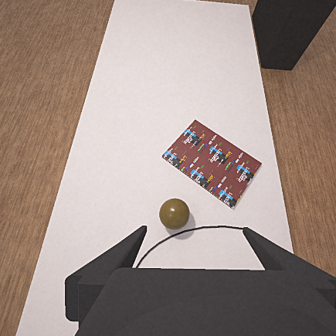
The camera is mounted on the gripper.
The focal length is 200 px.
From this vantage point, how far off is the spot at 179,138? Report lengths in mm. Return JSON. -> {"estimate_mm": 527}
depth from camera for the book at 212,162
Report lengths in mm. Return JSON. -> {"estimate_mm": 499}
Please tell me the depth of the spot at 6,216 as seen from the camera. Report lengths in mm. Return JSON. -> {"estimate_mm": 1225}
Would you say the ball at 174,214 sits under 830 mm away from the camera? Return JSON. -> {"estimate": true}
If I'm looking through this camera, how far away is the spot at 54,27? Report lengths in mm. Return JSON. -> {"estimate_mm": 1876}
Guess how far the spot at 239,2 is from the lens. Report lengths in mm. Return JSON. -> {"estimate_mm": 2079}
